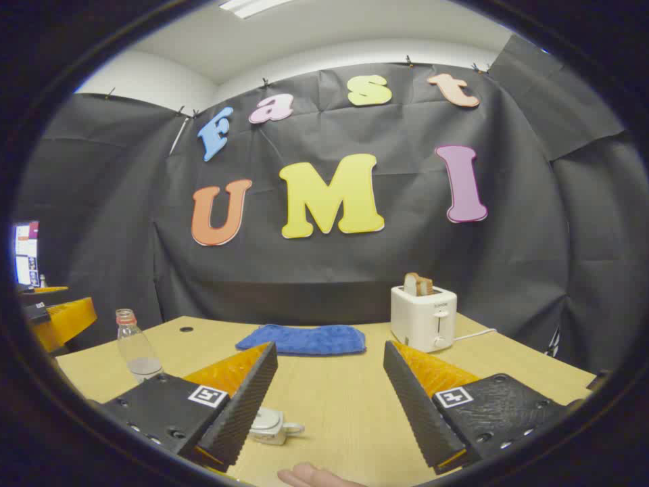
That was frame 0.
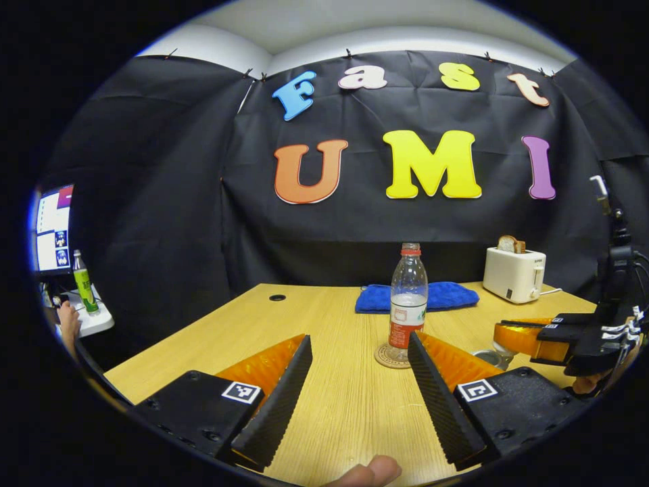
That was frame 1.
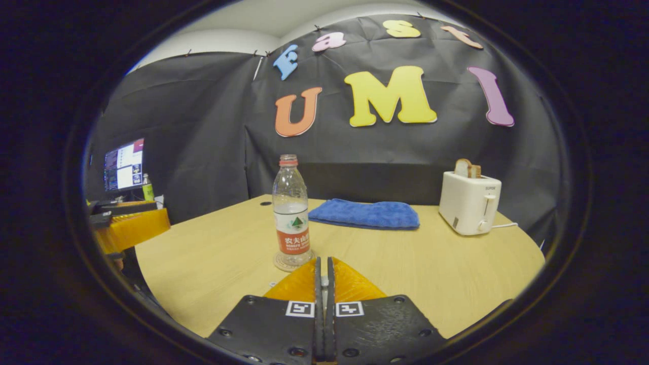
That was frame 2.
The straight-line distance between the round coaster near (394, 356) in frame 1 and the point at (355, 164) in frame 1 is sixty-five centimetres.
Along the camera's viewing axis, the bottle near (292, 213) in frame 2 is twenty-three centimetres out.
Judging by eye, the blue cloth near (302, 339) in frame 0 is fifty-three centimetres from the camera.
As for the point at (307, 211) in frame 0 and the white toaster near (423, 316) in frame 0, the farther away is the point at (307, 211) in frame 0.
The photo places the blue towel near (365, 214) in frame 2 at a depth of forty-seven centimetres.
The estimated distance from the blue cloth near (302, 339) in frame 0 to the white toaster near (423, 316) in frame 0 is thirty-three centimetres.
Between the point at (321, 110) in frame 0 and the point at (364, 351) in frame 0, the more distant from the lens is the point at (321, 110) in frame 0.
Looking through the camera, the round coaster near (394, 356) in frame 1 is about twenty-eight centimetres away.
